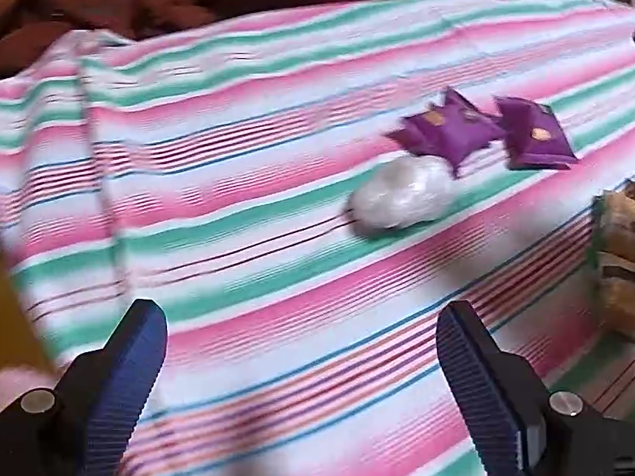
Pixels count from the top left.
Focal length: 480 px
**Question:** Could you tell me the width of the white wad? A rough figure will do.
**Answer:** 0.04 metres

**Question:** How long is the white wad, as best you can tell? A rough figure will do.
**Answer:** 0.07 metres

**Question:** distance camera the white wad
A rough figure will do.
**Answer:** 0.27 metres

